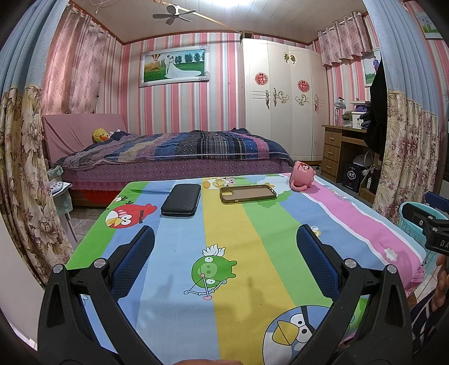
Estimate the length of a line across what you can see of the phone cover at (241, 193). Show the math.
Actual span ~ 15.7 cm
Opposite edges: (220, 195), (275, 192)
Span in pixels = sqrt((275 - 220)**2 + (195 - 192)**2) = 55 px
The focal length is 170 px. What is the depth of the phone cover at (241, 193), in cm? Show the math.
Distance from the camera = focal length * actual span / span in pixels = 170 * 15.7 / 55 = 48.5 cm
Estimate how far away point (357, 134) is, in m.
1.59
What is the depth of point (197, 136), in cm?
175.9
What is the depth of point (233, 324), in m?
0.14
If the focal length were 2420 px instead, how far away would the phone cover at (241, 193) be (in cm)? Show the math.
Distance from the camera = focal length * actual span / span in pixels = 2420 * 15.7 / 55 = 690.8 cm
